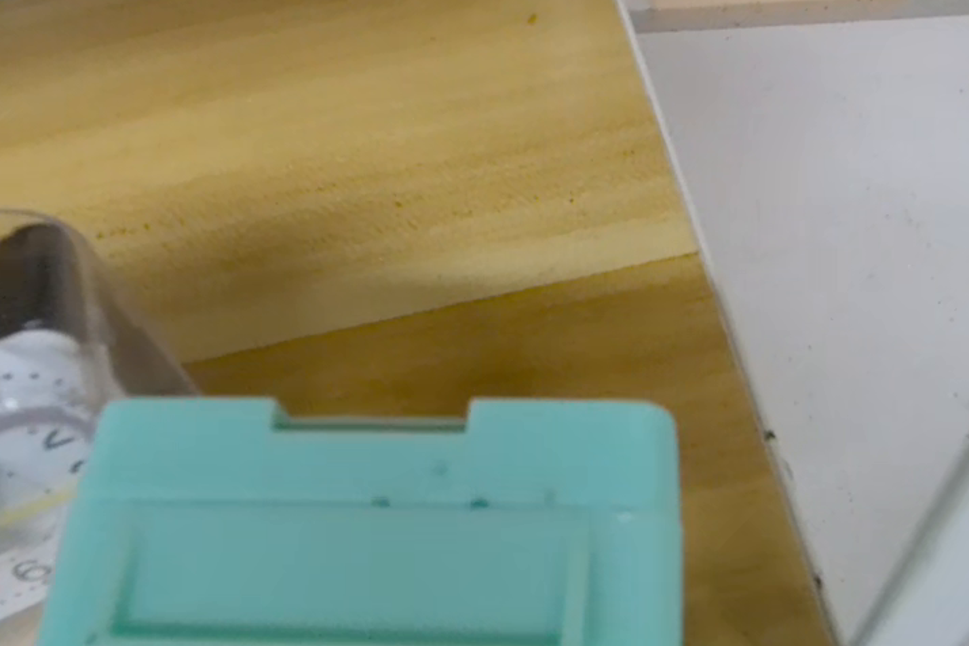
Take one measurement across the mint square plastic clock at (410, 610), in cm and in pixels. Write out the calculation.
True size: about 6.0 cm
Edges: (47, 607), (681, 613)
Size in the image = sqrt((681 - 47)^2 + (613 - 607)^2) = 634 px
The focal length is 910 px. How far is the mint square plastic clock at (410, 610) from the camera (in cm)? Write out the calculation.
Distance = focal length * true size / size in the image = 910 * 6.0 / 634 = 8.6 cm
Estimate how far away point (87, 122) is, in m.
0.208
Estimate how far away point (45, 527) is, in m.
0.123
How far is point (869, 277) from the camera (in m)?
0.362
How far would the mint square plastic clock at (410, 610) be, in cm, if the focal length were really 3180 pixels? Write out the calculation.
Distance = focal length * true size / size in the image = 3180 * 6.0 / 634 = 30.1 cm
